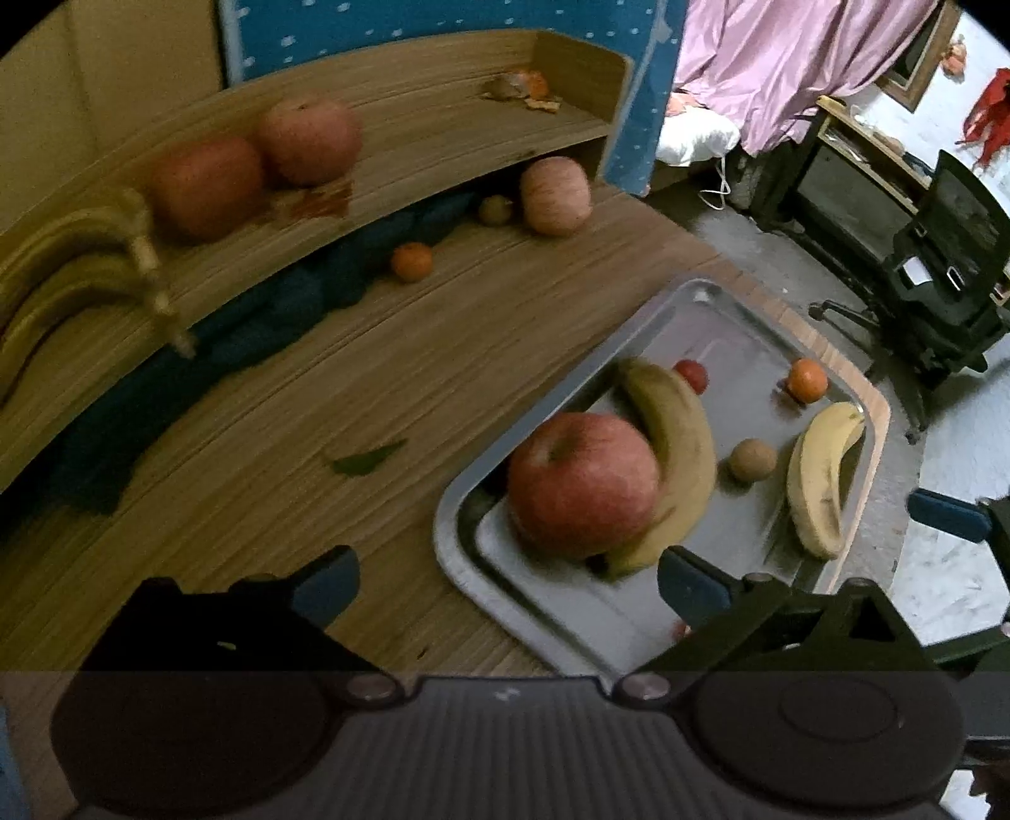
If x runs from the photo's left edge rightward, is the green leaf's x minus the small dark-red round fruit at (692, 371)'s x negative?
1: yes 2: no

1

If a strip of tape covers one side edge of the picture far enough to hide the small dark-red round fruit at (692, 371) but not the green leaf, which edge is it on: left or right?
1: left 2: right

2

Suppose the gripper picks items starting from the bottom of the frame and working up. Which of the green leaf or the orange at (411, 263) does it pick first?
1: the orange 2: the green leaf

2

